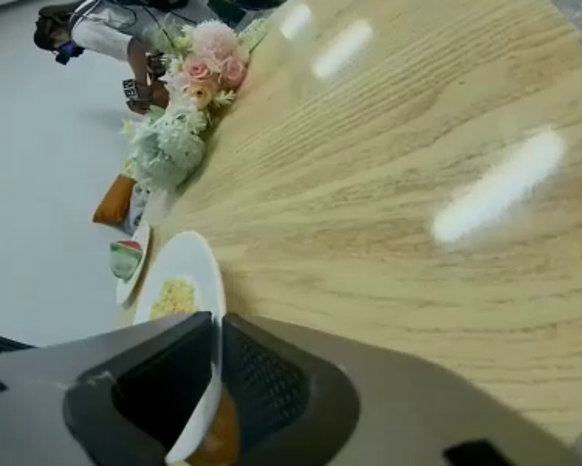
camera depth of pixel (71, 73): 100.7 cm.
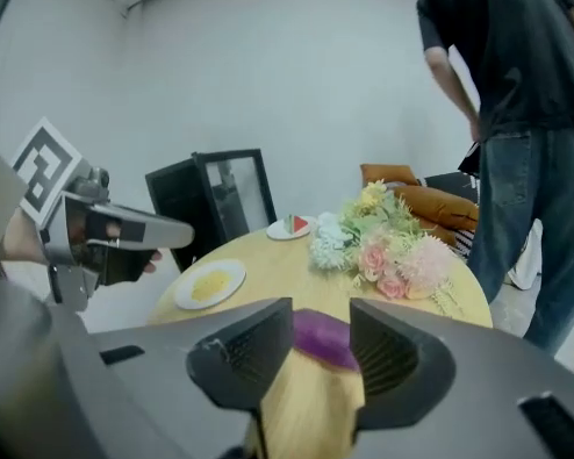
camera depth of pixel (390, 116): 91.3 cm.
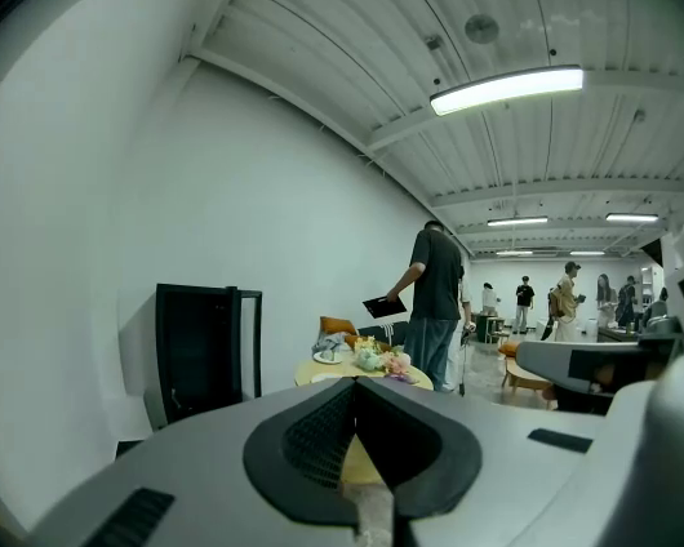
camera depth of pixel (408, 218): 300.2 cm.
